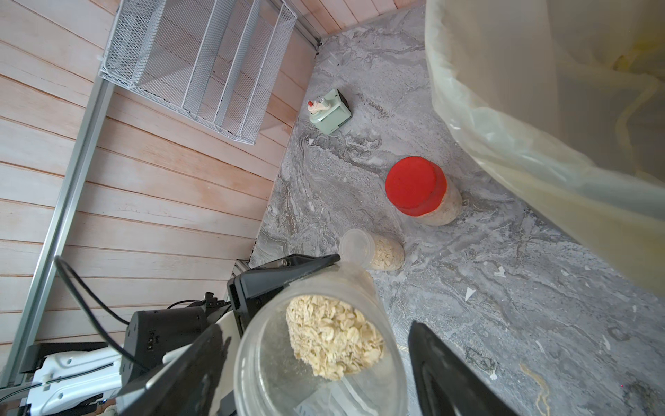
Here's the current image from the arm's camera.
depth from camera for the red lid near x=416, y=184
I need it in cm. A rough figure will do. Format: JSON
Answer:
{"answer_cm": 28}
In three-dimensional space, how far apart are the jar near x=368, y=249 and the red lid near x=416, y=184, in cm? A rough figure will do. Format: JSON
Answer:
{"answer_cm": 11}
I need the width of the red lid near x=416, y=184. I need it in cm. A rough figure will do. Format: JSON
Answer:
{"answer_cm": 7}
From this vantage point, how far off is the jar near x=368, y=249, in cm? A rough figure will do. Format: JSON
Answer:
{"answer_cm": 33}
